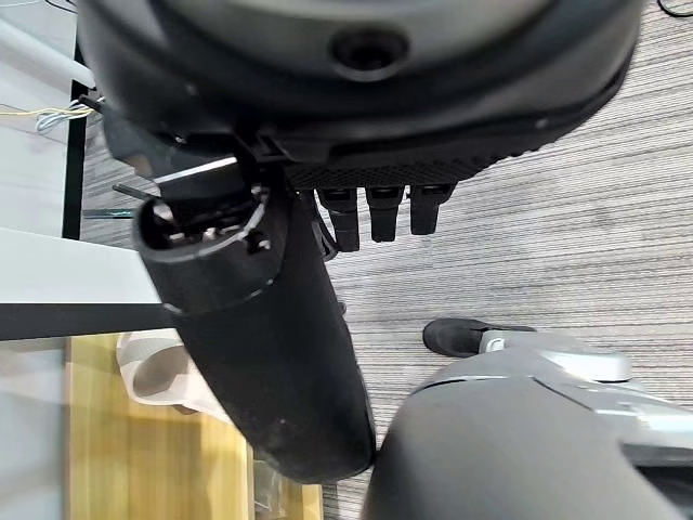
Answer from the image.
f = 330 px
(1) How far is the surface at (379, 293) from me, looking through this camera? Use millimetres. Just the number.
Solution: 615
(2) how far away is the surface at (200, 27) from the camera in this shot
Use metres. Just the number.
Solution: 0.041
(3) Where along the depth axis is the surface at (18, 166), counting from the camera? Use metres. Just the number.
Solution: 0.893
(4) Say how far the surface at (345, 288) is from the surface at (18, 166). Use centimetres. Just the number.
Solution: 97.8
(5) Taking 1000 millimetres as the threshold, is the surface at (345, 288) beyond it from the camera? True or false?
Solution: false
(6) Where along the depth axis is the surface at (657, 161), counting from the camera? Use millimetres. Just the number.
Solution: 491
